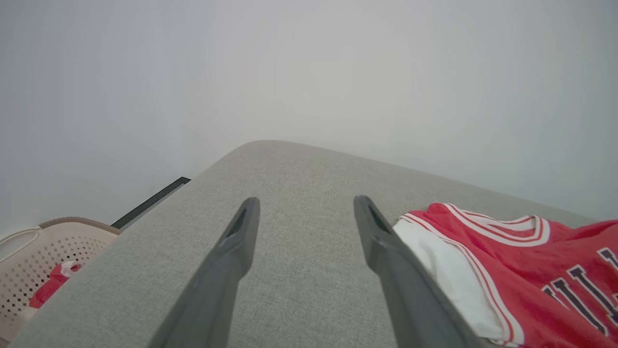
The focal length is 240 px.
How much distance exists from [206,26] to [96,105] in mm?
338

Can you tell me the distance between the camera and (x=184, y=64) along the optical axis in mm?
682

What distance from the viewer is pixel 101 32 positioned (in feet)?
1.745

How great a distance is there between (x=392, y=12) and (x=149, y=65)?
65.4 centimetres

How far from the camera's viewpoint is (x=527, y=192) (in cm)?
58.7

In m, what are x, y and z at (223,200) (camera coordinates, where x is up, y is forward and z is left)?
(-0.042, 0.328, 0.115)

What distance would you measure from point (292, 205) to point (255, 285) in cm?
12.0

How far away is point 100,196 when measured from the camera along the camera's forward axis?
647mm

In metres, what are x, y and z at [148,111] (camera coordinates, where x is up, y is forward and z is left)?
(0.176, 0.716, 0.483)

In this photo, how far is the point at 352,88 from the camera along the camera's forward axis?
58.5 cm

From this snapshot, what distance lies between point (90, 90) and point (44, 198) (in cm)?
26.8

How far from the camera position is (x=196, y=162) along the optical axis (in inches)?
34.18

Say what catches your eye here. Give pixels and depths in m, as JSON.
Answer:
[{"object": "basket", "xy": [44, 261], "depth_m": 0.507}]

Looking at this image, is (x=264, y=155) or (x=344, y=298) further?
(x=264, y=155)

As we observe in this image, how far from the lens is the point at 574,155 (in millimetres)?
527

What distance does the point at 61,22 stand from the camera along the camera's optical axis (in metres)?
0.455
